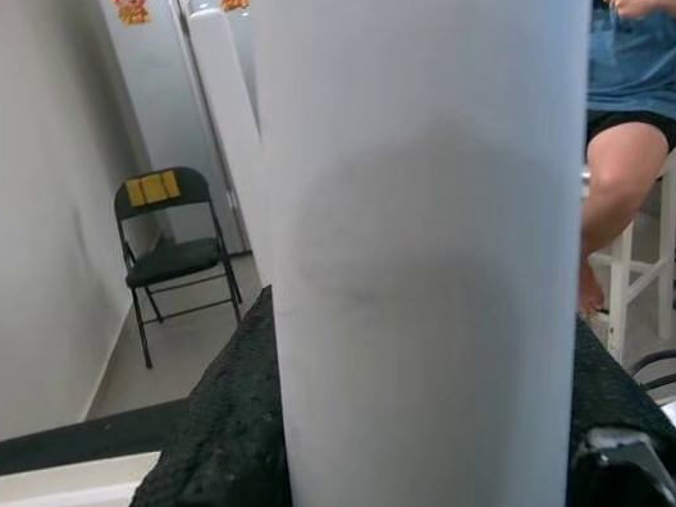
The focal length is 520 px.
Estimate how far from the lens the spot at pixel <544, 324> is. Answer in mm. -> 62 mm
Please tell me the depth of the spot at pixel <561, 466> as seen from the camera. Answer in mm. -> 63 mm
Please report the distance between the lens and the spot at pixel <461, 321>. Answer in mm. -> 59 mm
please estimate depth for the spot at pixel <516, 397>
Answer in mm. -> 61 mm
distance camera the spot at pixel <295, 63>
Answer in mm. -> 58 mm
